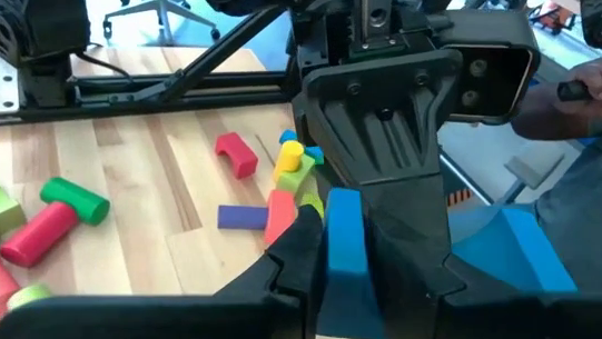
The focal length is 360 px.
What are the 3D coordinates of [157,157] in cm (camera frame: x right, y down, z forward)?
(-19.2, -1.7, 48.5)

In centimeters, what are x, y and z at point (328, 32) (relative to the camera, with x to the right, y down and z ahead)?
(1.1, -5.4, 14.1)

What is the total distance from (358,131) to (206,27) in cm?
242.4

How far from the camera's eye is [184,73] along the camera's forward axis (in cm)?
51.7

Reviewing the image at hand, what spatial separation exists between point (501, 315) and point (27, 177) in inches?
19.50

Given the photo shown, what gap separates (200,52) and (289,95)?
0.633 ft

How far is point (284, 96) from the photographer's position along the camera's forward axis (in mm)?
647

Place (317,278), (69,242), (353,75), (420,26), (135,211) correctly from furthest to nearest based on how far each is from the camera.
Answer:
1. (135,211)
2. (69,242)
3. (420,26)
4. (353,75)
5. (317,278)

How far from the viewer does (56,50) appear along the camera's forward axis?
0.409 metres

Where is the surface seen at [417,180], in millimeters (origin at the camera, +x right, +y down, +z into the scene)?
(39, 4, 120)

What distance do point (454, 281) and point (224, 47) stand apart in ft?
1.670

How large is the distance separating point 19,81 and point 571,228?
99.3 centimetres

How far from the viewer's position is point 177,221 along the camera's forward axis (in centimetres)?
42.5

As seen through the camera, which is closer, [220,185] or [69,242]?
[69,242]

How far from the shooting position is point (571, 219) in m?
0.739

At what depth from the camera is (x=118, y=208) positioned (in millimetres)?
415

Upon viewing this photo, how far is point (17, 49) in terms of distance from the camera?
1.277ft

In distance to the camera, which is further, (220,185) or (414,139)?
(220,185)

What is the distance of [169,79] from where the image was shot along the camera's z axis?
0.524 m

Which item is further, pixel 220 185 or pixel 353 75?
pixel 220 185

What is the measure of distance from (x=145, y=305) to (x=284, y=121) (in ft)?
1.932

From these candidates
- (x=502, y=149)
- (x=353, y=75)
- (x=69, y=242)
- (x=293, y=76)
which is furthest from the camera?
(x=502, y=149)

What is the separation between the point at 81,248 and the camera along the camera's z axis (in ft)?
1.220
